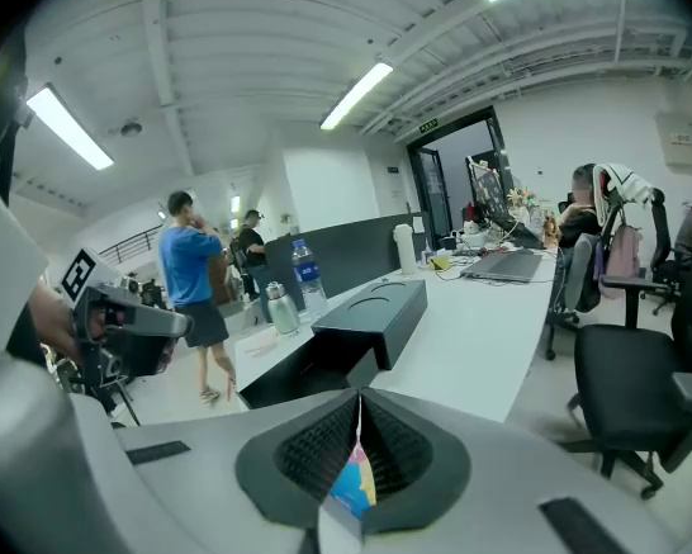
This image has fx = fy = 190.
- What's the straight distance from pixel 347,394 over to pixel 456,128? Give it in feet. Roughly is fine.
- 13 ft
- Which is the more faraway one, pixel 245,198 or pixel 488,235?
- Pixel 245,198
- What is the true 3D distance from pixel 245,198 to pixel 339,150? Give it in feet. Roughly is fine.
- 6 ft
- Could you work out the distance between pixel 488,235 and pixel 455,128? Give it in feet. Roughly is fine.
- 10 ft
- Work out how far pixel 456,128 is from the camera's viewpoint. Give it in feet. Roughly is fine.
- 8 ft
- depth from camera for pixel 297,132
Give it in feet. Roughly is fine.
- 8 ft
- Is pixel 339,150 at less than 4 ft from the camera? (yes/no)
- No
